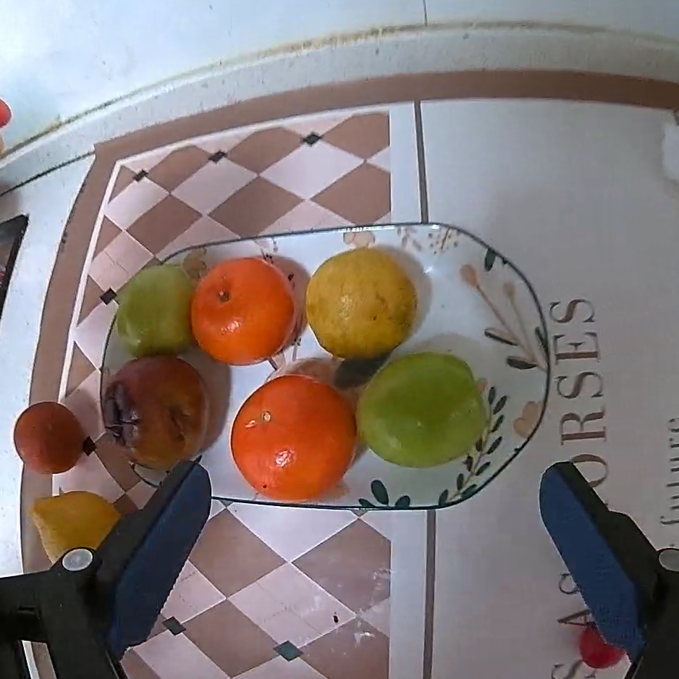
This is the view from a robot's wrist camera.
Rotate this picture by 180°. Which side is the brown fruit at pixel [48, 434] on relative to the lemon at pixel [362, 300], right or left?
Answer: Right
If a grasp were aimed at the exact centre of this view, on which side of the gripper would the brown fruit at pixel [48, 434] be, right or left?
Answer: Left
